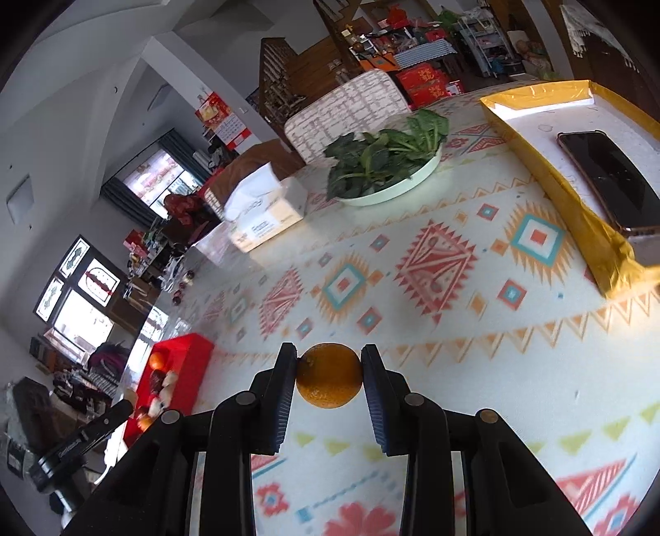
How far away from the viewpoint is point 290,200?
38.8 centimetres

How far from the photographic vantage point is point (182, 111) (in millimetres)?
4491

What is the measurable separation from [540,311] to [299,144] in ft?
2.847

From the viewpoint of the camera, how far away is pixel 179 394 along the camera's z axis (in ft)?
0.886

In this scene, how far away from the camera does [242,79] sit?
3436 mm

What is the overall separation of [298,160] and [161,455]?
3.086 feet

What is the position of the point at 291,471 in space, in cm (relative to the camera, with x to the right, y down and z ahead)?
(-2.6, 14.3, 15.5)

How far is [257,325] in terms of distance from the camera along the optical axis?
0.988 feet

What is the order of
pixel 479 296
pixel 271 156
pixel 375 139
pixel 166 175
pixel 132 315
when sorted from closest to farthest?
pixel 479 296 < pixel 375 139 < pixel 271 156 < pixel 132 315 < pixel 166 175

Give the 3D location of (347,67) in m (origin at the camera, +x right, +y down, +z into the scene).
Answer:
(0.282, -2.812, 2.368)

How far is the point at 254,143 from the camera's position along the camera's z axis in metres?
2.305

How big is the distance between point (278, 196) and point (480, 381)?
0.368 metres

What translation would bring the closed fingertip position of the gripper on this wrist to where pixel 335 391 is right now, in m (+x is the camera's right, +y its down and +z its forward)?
(0.003, 0.012, -0.021)

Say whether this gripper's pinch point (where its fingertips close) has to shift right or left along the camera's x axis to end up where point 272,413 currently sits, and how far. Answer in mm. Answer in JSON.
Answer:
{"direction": "left", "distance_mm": 19}

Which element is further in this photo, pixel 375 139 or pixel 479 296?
pixel 375 139

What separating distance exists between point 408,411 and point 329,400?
0.156 feet

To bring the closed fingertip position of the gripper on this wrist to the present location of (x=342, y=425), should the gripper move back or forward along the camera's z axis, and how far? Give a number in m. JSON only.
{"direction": "forward", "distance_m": 0.030}

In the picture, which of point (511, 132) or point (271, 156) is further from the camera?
point (271, 156)

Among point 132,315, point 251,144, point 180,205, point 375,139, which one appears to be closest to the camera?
point 375,139

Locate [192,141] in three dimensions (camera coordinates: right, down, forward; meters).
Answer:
(-3.738, -4.004, 5.509)

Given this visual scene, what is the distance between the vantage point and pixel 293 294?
0.292 meters

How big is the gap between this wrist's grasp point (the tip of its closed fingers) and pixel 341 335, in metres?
0.084

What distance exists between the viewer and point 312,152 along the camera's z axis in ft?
2.607

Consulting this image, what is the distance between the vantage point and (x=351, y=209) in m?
0.331

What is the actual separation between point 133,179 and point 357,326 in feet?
21.408

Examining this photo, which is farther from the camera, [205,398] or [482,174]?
[205,398]

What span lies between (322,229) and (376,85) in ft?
2.051
